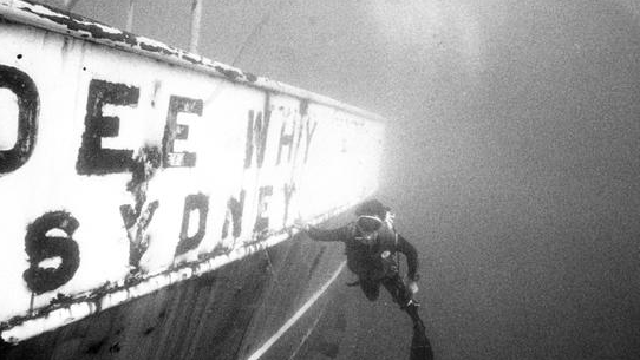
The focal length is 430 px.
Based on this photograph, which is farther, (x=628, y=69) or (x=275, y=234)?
(x=628, y=69)

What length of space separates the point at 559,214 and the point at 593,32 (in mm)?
4237

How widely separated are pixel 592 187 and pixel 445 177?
10.6ft

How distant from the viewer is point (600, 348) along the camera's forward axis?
6.82m

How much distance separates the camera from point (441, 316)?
23.8 ft

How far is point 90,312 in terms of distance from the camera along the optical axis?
1336 millimetres

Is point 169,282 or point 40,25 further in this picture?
point 169,282

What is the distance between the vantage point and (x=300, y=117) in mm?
2753

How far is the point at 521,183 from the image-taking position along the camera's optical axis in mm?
10108

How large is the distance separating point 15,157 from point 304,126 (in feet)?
6.30

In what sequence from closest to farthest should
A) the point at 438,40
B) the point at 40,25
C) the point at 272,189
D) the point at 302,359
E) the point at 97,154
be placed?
the point at 40,25
the point at 97,154
the point at 272,189
the point at 302,359
the point at 438,40

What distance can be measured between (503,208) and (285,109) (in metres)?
8.70

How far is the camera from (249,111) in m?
2.08

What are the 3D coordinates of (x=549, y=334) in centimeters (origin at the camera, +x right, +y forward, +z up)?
(366, 707, -248)

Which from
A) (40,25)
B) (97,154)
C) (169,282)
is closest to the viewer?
(40,25)

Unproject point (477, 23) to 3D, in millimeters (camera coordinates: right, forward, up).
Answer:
(3572, 10224, 3573)

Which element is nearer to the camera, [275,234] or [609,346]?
[275,234]

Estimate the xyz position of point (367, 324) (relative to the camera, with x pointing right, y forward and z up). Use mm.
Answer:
(727, 6660, -2220)

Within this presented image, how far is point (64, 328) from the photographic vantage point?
1266 mm

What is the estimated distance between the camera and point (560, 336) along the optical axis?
7.02 meters

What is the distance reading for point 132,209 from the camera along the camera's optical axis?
1.46m

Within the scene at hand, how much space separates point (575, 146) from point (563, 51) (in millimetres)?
2205

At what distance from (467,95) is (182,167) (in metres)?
9.54
